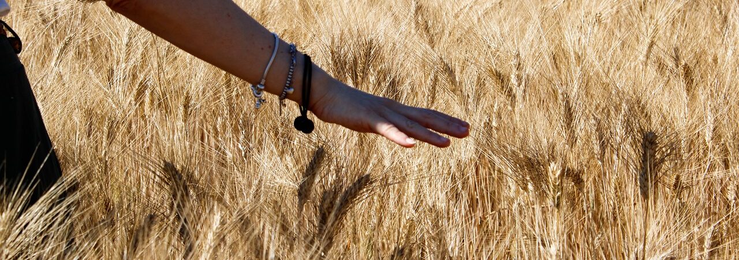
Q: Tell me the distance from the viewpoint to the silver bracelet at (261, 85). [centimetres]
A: 103.9
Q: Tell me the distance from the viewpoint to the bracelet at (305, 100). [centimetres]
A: 105.0
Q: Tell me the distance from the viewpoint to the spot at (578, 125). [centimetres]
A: 132.8
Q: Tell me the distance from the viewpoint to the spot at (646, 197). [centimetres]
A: 115.3
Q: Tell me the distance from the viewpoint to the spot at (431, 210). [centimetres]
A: 131.0
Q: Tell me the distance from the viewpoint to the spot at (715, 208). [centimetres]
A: 138.7
